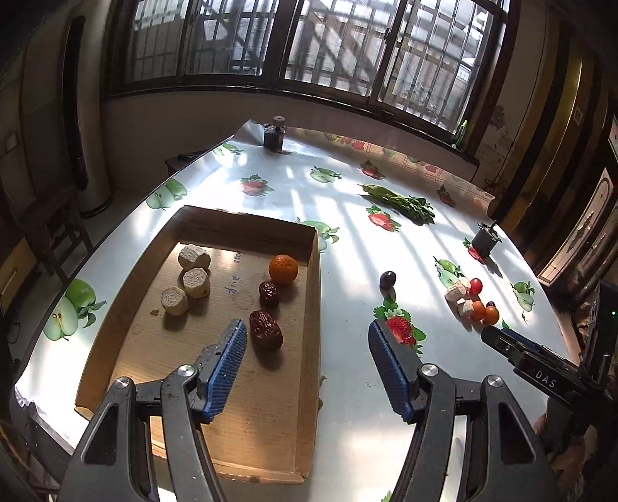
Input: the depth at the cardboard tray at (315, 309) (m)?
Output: ~0.239 m.
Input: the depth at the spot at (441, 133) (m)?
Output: ~1.145 m.
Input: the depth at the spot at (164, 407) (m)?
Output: ~0.053 m.
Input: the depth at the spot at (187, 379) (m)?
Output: ~0.068 m.
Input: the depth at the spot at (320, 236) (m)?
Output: ~0.373 m.
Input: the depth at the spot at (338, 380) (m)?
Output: ~0.215 m.
